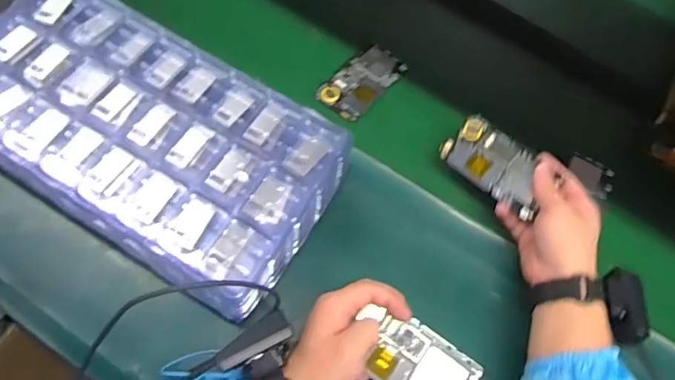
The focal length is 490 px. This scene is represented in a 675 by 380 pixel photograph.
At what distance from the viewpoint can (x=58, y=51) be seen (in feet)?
1.69

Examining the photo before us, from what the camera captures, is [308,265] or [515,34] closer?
[308,265]

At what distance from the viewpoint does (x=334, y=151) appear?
0.49 m

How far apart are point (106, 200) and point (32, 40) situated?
21.2cm

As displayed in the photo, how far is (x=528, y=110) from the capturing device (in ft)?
2.15

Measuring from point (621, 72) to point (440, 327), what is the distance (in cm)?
58.5

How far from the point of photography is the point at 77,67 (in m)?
0.51

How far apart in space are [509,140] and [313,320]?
0.30m

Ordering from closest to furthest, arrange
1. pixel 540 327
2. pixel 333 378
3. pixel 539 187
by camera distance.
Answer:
pixel 333 378 < pixel 540 327 < pixel 539 187

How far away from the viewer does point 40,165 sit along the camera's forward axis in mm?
457

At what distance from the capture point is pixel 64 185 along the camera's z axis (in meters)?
0.45

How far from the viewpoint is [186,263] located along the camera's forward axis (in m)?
0.44

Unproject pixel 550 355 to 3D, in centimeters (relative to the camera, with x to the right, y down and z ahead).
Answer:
(19.3, 15.0, 44.2)

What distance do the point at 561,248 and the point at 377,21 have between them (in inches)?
18.35

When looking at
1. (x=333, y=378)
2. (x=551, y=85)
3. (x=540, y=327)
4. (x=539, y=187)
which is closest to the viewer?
(x=333, y=378)

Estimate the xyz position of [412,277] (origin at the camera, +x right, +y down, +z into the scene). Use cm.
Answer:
(8.2, 9.7, 53.8)

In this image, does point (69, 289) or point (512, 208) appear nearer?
point (69, 289)

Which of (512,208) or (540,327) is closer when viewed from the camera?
(540,327)

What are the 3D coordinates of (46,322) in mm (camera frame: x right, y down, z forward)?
(-280, 127, 470)

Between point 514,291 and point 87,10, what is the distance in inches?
22.17

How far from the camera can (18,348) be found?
669 mm

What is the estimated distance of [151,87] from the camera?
511 millimetres

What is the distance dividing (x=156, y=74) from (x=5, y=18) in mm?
175
